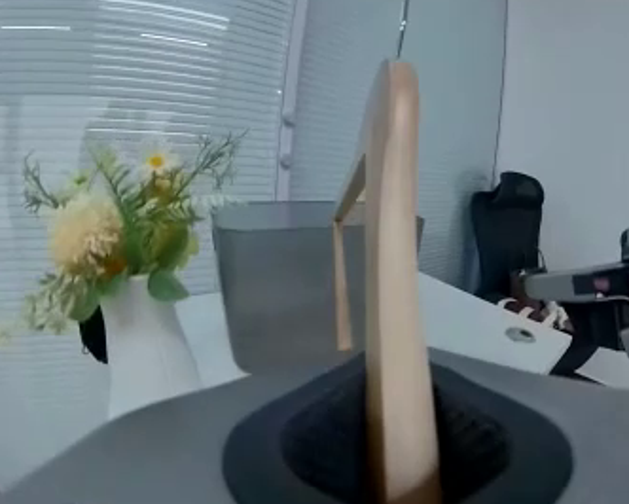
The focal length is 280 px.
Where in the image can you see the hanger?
(395, 296)

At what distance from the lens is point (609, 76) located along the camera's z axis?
71.3 cm

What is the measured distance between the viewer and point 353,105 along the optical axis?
0.766 m

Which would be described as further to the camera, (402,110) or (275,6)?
(275,6)

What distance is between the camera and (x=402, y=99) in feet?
0.324

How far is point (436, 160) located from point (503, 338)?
74.3cm

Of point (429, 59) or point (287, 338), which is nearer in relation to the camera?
point (287, 338)

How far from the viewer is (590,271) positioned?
183 mm

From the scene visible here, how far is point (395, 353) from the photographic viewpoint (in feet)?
0.258

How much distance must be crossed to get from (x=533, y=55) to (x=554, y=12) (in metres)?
0.293

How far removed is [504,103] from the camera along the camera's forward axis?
1.123 metres

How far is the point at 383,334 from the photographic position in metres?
0.083

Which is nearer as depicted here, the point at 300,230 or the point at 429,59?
the point at 300,230

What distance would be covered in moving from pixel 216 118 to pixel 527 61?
1.486 m

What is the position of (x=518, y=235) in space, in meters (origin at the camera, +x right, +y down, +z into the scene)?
(0.995, -0.056, 1.180)

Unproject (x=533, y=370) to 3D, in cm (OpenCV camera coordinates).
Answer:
(37.0, 22.8, 40.1)

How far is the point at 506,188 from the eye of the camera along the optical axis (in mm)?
1092

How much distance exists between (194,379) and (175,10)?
0.712 meters
